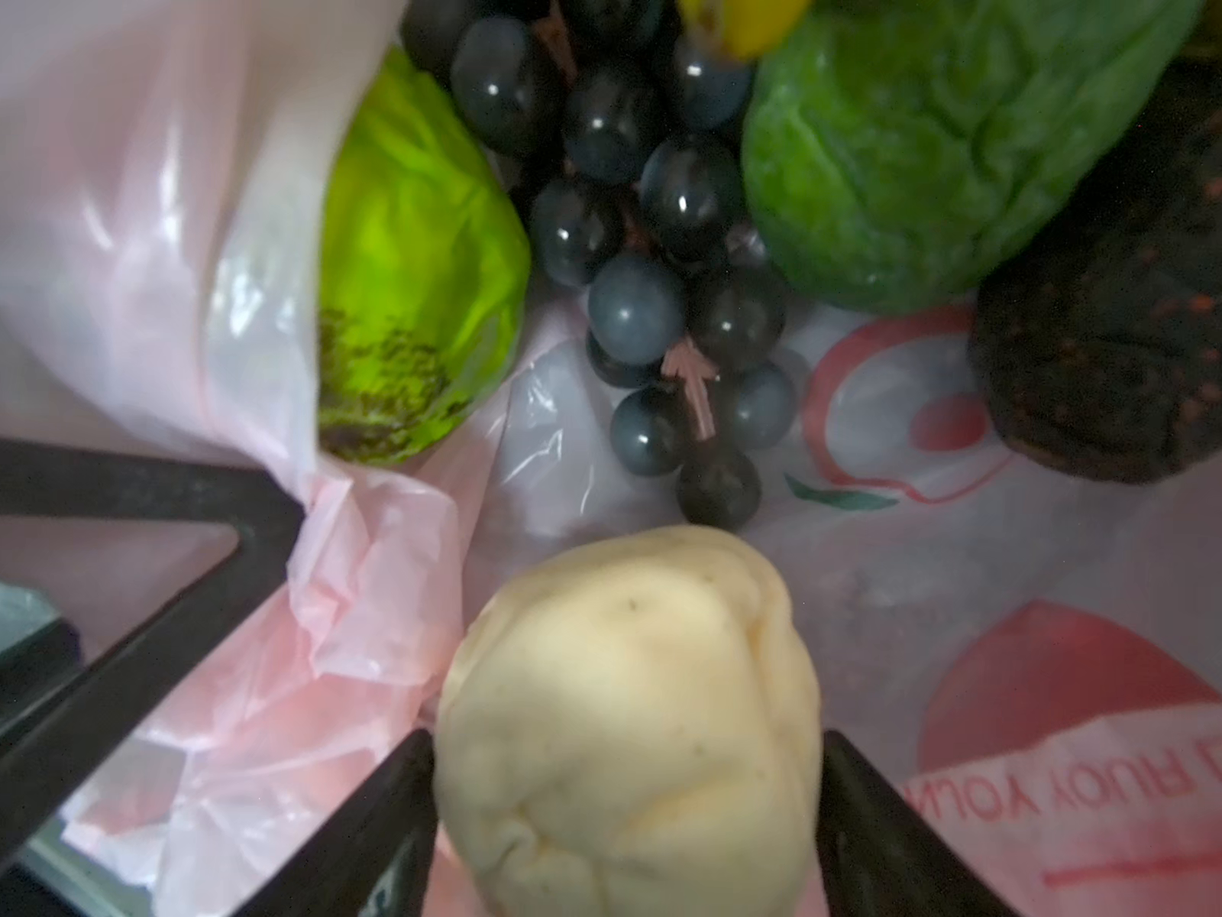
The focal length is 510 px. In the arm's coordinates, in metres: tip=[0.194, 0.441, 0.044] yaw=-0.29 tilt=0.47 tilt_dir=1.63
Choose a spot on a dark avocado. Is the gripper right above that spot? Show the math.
Dark avocado: at (1197, 318)
Going straight down, the gripper lands at: (623, 751)
Gap right in the picture: about 0.082 m
Gap up in the picture: about 0.068 m
Picture right, in the arm's axes = (cos(yaw), sin(yaw)) = (cos(-0.29), sin(-0.29)) = (0.958, -0.286)
Picture up, in the arm's axes = (-sin(yaw), cos(yaw)) = (0.286, 0.958)
Move = gap right * picture right + gap up * picture up = 0.082 * (0.958, -0.286) + 0.068 * (0.286, 0.958) = (0.098, 0.042) m
Goal = tip + move = (0.194, 0.441) + (0.098, 0.042) = (0.292, 0.483) m
Length of the move = sqrt(0.098^2 + 0.042^2) = 0.107 m
Lined up (within 0.02 m)? 0.107 >= 0.02, so no
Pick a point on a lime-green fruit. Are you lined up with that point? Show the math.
Lime-green fruit: at (418, 277)
Going straight down, the gripper lands at: (623, 751)
Gap right in the picture: about -0.029 m
Gap up in the picture: about 0.078 m
Picture right, in the arm's axes = (cos(yaw), sin(yaw)) = (cos(-0.29), sin(-0.29)) = (0.958, -0.286)
Picture up, in the arm's axes = (-sin(yaw), cos(yaw)) = (0.286, 0.958)
Move = gap right * picture right + gap up * picture up = -0.029 * (0.958, -0.286) + 0.078 * (0.286, 0.958) = (-0.005, 0.083) m
Goal = tip + move = (0.194, 0.441) + (-0.005, 0.083) = (0.189, 0.524) m
Length of the move = sqrt((-0.005)^2 + 0.083^2) = 0.083 m
Lined up (within 0.02 m)? 0.083 >= 0.02, so no
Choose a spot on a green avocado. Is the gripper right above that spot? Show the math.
Green avocado: at (918, 144)
Going straight down, the gripper lands at: (623, 751)
Gap right in the picture: about 0.045 m
Gap up in the picture: about 0.093 m
Picture right, in the arm's axes = (cos(yaw), sin(yaw)) = (cos(-0.29), sin(-0.29)) = (0.958, -0.286)
Picture up, in the arm's axes = (-sin(yaw), cos(yaw)) = (0.286, 0.958)
Move = gap right * picture right + gap up * picture up = 0.045 * (0.958, -0.286) + 0.093 * (0.286, 0.958) = (0.070, 0.076) m
Goal = tip + move = (0.194, 0.441) + (0.070, 0.076) = (0.264, 0.517) m
Length of the move = sqrt(0.070^2 + 0.076^2) = 0.103 m
Lined up (within 0.02 m)? 0.103 >= 0.02, so no
